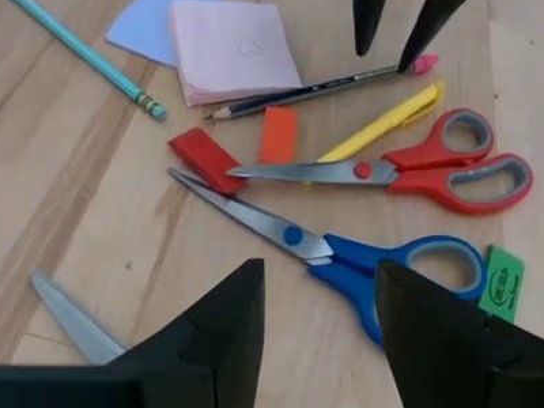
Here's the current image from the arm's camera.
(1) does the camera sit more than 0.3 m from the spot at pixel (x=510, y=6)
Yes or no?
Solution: Yes.
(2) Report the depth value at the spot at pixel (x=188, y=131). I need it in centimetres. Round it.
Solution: Estimated at 26 cm.
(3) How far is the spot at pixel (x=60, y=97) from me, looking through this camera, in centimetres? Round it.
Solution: 26 cm, roughly.
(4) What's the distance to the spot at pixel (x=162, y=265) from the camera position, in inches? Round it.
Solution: About 9 in.
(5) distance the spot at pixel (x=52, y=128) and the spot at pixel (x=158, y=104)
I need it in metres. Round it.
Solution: roughly 0.06 m
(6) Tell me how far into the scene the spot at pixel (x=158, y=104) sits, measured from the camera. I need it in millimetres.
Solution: Close to 264 mm.
